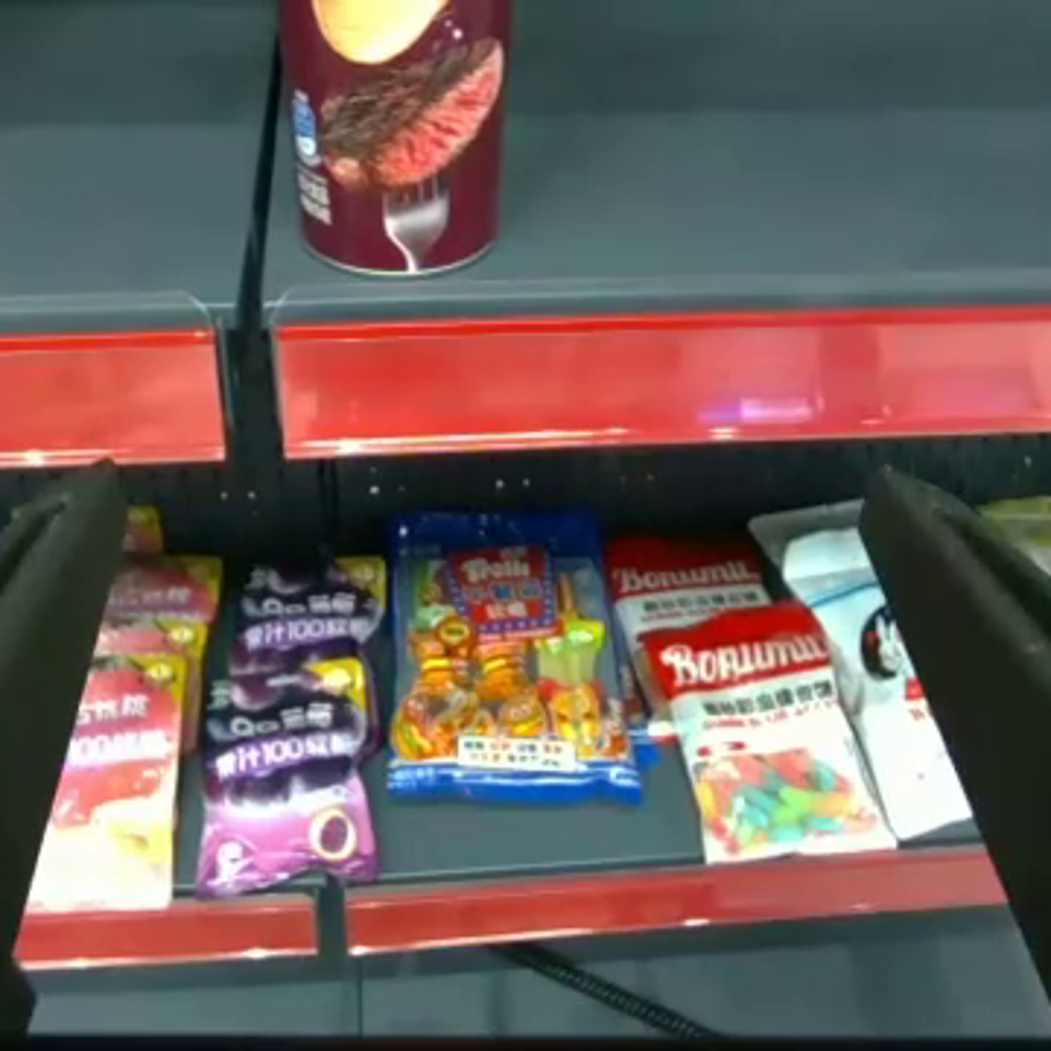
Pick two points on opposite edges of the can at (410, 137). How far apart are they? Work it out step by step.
True size: about 6.0 cm
Edges: (293, 137), (500, 137)
Apparent size = 500 - 293 = 207 px
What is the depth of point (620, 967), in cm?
90.8
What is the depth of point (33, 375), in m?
0.277
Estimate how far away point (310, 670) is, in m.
0.649
